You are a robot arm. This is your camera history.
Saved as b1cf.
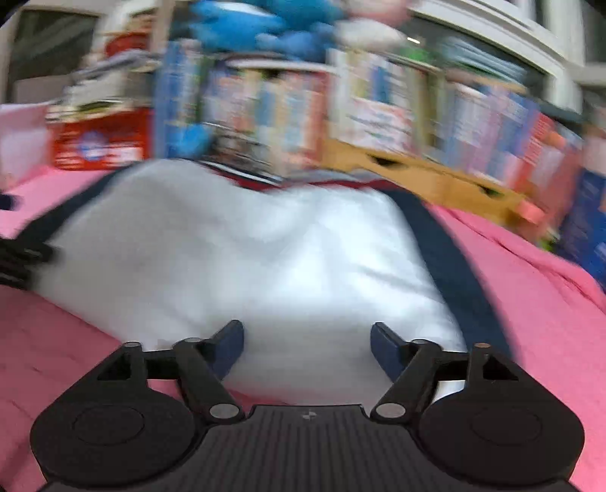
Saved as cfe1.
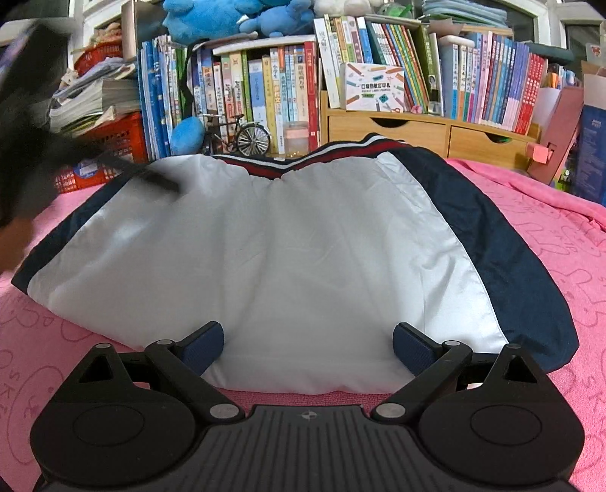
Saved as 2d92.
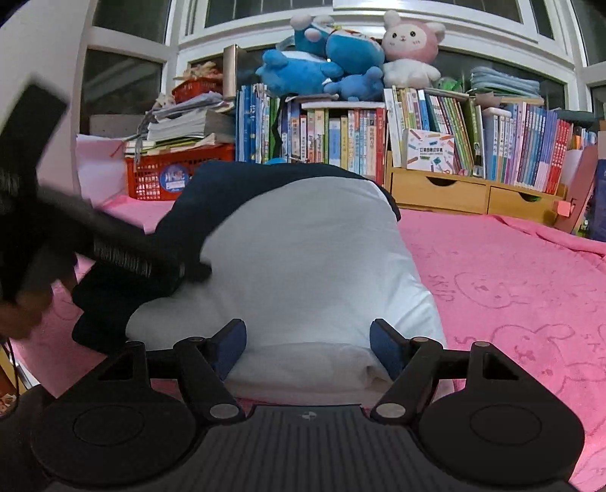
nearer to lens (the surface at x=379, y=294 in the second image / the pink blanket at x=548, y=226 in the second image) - The surface at x=379, y=294 in the second image.
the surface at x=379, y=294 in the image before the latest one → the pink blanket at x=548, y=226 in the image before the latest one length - 29.8 centimetres.
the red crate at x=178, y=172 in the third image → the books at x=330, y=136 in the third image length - 41.9 centimetres.
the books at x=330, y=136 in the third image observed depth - 64.6 centimetres.
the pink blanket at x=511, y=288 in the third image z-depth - 22.8 centimetres.
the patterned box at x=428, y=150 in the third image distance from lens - 55.5 centimetres.
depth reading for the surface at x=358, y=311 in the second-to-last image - 14.8 centimetres.
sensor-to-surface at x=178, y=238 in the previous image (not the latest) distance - 19.3 centimetres.
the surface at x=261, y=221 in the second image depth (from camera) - 21.0 centimetres.
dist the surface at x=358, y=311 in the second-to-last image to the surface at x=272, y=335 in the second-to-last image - 4.8 centimetres.
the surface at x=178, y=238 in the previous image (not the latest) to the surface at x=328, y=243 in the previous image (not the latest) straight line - 11.0 centimetres.
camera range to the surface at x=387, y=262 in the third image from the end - 21.5 centimetres.
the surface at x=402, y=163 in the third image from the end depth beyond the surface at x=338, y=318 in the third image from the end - 32.9 centimetres.
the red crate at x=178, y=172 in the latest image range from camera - 69.5 centimetres.
